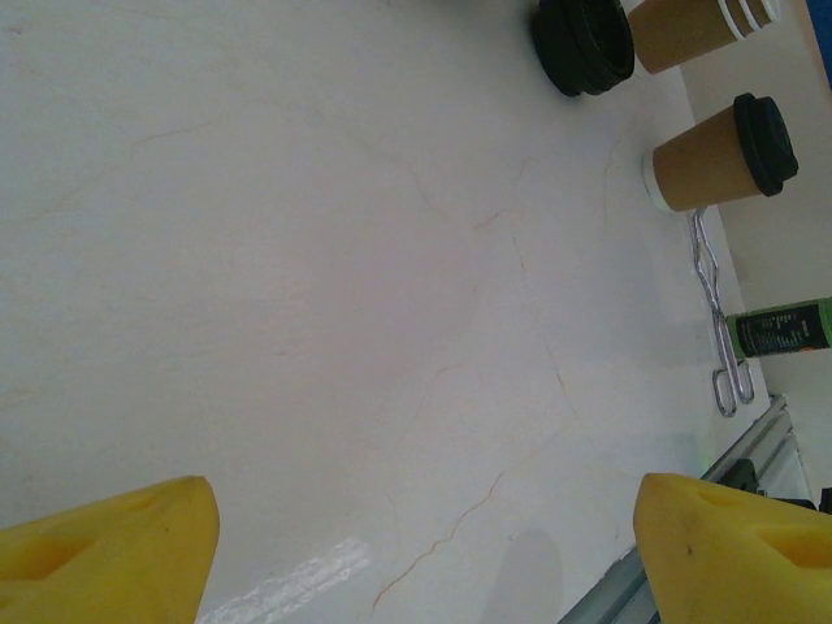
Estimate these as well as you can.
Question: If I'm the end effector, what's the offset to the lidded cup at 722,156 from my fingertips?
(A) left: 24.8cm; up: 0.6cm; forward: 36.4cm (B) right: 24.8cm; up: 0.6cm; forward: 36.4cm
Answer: (B) right: 24.8cm; up: 0.6cm; forward: 36.4cm

